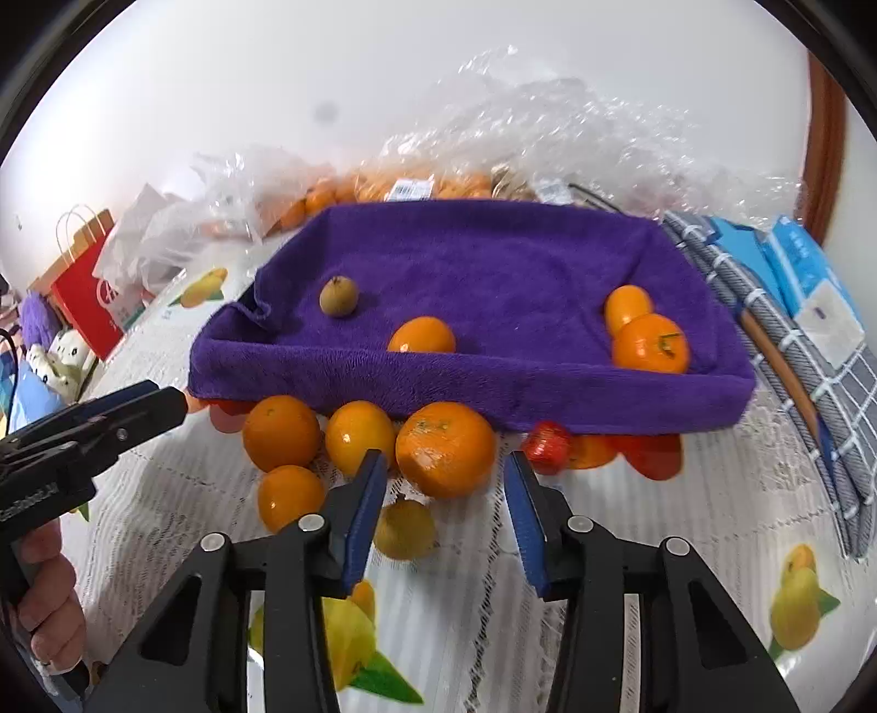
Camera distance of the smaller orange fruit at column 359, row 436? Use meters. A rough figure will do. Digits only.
0.13
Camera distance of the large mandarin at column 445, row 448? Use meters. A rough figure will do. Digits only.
0.12
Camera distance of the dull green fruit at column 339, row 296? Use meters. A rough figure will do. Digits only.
0.21
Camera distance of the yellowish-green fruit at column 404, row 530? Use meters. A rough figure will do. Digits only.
0.11
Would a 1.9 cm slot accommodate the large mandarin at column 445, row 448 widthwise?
no
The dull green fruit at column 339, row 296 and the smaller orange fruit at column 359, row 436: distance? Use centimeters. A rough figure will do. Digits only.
11
